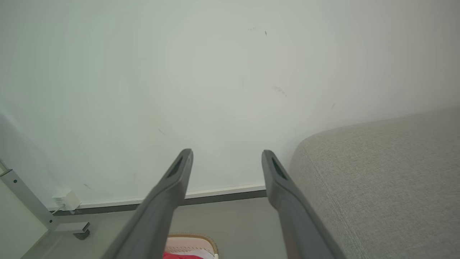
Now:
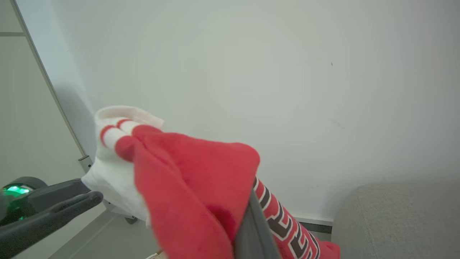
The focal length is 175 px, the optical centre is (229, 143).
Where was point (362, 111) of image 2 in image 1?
[274, 77]
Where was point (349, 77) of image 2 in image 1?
[260, 47]
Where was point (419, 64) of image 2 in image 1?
[309, 34]
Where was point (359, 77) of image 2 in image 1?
[267, 47]
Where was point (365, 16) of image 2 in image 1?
out of view
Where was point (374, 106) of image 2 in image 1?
[282, 72]
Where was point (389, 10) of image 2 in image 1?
out of view
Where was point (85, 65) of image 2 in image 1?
out of view
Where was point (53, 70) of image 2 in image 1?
out of view
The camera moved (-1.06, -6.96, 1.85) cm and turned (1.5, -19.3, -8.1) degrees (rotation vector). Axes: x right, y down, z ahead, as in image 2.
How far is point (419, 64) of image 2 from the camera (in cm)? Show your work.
In image 1: (309, 34)
Lens distortion: too large to triangulate
Estimated depth ≈ 34.3 cm
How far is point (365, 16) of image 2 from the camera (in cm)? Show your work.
In image 1: out of view, so can't triangulate
Estimated depth ≈ 35.1 cm
